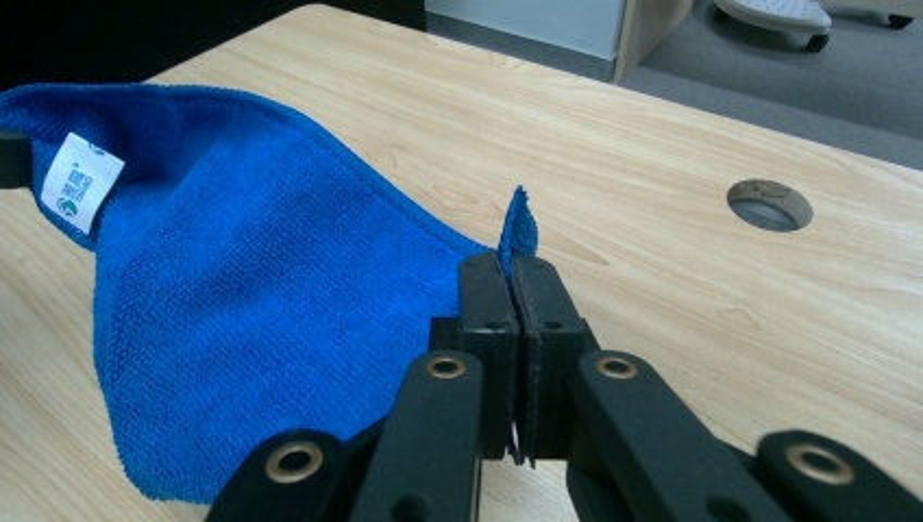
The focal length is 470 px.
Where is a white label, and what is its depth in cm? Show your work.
Position in the image: (85, 168)
Opposite edges: (51, 169), (105, 197)
Span in pixels = √((105 - 51)² + (197 - 169)²) = 61 px
Physical span ≈ 2.4 cm
Depth = focal length × physical span / span in pixels = 470 × 2.4 / 61 = 18.5 cm
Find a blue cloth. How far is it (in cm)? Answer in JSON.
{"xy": [277, 266], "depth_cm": 15.4}
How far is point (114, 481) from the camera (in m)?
0.218
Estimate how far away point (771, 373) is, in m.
0.230
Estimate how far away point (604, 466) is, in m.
0.062
